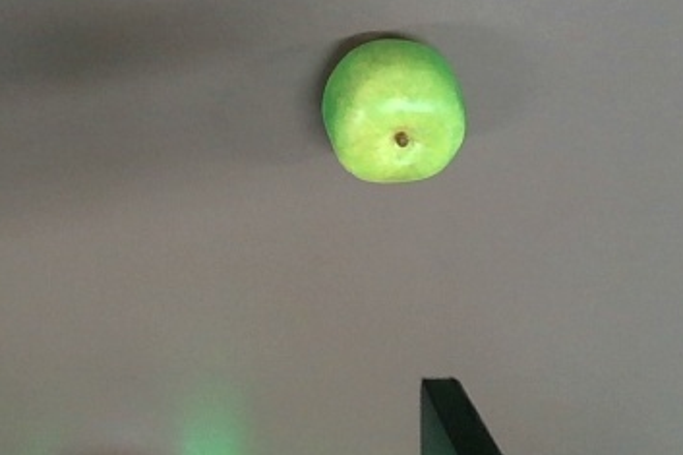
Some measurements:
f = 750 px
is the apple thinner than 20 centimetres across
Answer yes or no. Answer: Yes
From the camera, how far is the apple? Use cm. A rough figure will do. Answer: 41 centimetres
